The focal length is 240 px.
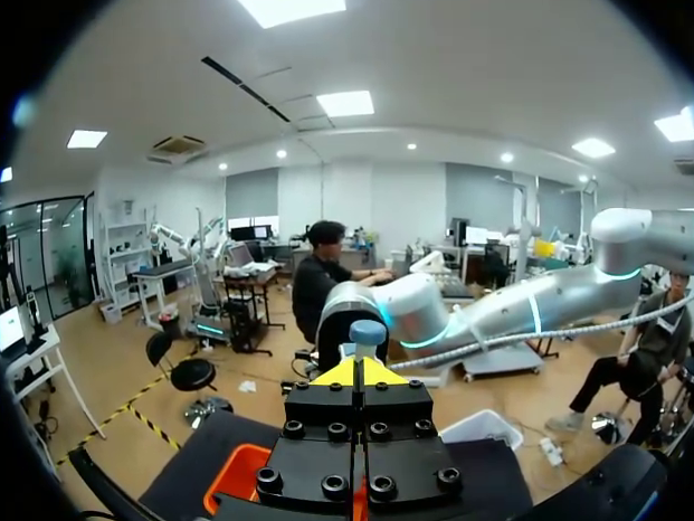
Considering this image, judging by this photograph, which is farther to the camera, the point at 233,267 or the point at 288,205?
the point at 288,205

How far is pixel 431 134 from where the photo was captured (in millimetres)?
2979

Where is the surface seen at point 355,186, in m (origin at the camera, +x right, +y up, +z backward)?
(0.179, 1.559, -4.812)

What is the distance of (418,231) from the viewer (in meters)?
4.817

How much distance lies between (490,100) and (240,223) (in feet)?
18.382

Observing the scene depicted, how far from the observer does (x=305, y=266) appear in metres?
1.555

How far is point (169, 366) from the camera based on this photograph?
1.595 m

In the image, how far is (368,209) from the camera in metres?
4.853

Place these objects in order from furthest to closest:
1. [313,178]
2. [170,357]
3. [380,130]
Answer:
[313,178], [380,130], [170,357]

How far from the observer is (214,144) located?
3177 millimetres

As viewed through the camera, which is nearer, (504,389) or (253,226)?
(504,389)

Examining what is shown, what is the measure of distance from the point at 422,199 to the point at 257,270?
383.2 cm

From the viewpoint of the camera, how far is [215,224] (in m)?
2.822

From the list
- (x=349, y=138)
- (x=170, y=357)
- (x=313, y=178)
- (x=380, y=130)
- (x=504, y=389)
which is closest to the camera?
(x=504, y=389)

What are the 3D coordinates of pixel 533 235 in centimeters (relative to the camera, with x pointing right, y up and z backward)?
(144.2, 21.7, -142.3)

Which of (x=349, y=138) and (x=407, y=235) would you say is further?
(x=407, y=235)

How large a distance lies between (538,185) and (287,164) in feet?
19.122

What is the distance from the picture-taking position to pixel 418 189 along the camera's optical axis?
467.1 centimetres

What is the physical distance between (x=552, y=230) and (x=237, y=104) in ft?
21.531

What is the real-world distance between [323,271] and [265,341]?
123.6 centimetres

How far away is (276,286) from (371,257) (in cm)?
181.1

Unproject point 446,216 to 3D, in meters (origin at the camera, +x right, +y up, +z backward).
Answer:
(2.094, 0.954, -4.668)

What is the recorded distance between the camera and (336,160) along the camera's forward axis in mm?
4770
